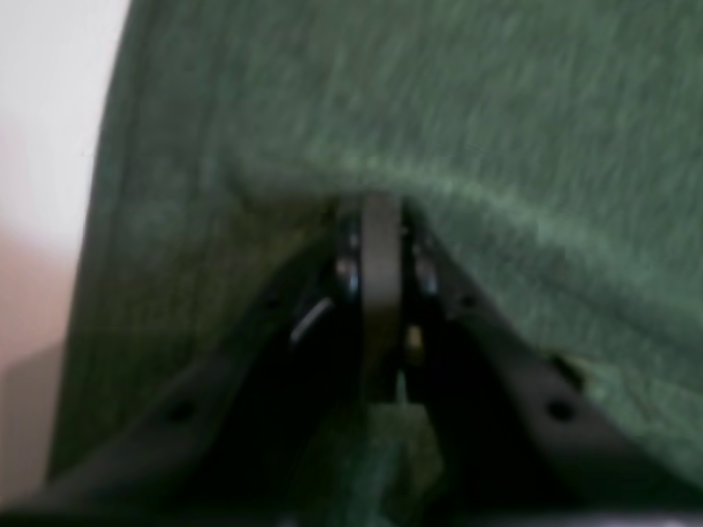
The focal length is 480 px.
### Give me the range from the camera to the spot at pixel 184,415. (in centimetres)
Around 6.5 centimeters

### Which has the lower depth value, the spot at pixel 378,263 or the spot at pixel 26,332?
The spot at pixel 378,263

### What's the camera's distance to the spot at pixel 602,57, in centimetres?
Around 13.0 centimeters

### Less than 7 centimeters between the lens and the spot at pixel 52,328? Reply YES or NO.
NO

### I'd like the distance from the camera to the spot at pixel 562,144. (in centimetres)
Around 13.1 centimeters

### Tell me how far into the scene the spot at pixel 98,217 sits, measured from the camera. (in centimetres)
Around 12.6 centimeters

